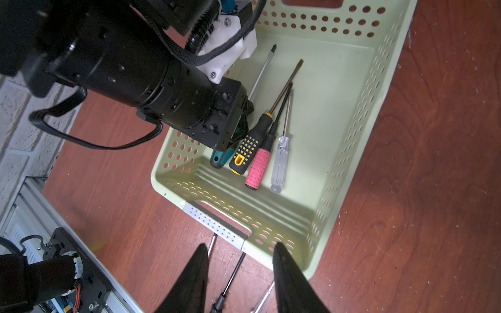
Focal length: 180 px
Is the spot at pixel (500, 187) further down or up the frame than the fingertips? up
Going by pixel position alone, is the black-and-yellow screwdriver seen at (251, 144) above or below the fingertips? above
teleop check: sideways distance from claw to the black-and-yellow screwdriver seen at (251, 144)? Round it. right 1 cm
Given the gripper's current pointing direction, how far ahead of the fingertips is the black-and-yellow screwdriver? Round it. ~17 cm
